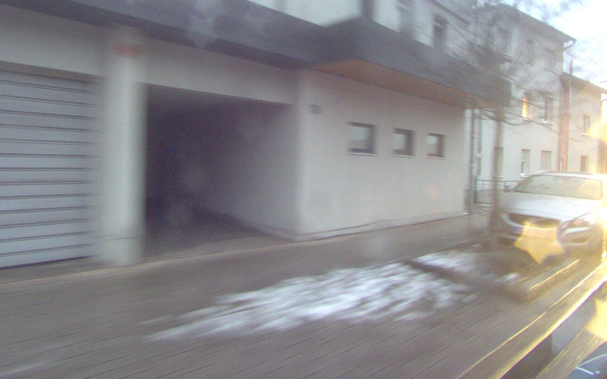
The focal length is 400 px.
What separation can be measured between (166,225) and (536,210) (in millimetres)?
6943

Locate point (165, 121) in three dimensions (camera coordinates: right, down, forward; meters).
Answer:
(-4.41, -2.07, 12.43)

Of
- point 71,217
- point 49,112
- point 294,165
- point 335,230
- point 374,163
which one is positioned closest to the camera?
point 49,112

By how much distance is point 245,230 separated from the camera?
7.87 meters

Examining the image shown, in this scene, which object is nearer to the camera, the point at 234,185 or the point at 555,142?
the point at 234,185

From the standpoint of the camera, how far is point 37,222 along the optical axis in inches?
190

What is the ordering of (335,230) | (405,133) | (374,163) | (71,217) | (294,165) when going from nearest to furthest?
(71,217) → (294,165) → (335,230) → (374,163) → (405,133)

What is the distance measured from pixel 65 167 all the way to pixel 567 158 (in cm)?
2746

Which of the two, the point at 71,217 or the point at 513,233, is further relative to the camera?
the point at 513,233

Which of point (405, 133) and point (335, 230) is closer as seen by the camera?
point (335, 230)

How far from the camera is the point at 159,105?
9591 mm

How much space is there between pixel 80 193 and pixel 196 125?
5795 mm

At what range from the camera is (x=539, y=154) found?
21.5 m

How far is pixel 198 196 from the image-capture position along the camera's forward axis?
10.6 metres

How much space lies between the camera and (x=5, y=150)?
4.51m

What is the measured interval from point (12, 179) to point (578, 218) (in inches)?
340

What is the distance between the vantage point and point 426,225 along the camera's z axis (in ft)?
32.9

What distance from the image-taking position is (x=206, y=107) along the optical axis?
10010 mm

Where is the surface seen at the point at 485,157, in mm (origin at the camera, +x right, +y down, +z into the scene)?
(7843, -1345, 18272)

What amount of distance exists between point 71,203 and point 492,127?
1774 centimetres

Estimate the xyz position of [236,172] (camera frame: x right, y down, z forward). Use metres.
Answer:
(-1.54, -0.37, 9.10)

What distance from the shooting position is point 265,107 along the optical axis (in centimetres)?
812

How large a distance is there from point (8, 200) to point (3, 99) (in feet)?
3.84
